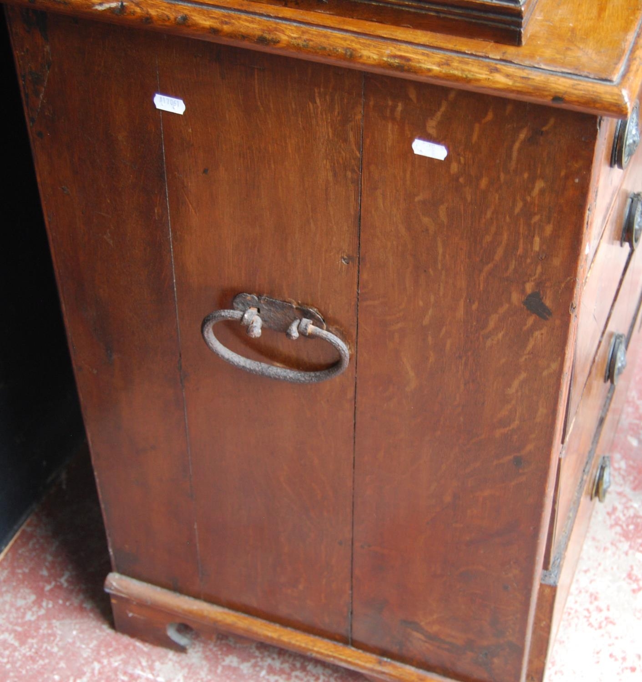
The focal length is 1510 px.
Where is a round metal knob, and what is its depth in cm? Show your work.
Pixel: (625, 140)
Opposite edges: (617, 167), (636, 102)
Size in the image = √((636 − 617)² + (167 − 102)²) = 68 px
True size ≈ 5.4 cm
Depth = focal length × true size / size in the image = 1510 × 5.4 / 68 = 119.9 cm
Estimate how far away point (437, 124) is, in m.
1.186
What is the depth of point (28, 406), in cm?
178.8
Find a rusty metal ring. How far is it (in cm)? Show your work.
Pixel: (274, 369)
Opposite edges: (200, 332), (346, 365)
Size in the image = √((346 − 200)² + (365 − 332)²) = 150 px
True size ≈ 13.4 cm
Depth = focal length × true size / size in the image = 1510 × 13.4 / 150 = 134.9 cm
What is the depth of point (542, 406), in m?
1.308
